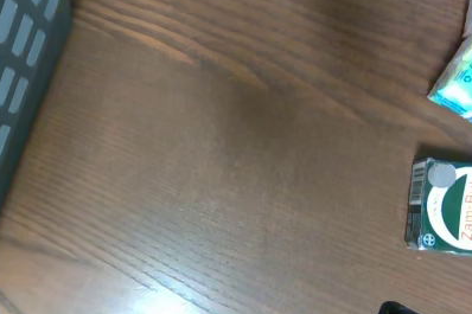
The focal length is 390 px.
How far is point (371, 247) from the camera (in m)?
0.29
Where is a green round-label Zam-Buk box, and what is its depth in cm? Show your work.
Pixel: (466, 196)
Endpoints: (461, 254), (471, 163)
Size in the image = sqrt((471 - 461)^2 + (254 - 163)^2) = 92 px
True size: about 6.1 cm
Depth = focal length * true size / size in the image = 390 * 6.1 / 92 = 25.9 cm
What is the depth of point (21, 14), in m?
0.24
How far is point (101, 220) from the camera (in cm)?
31.3
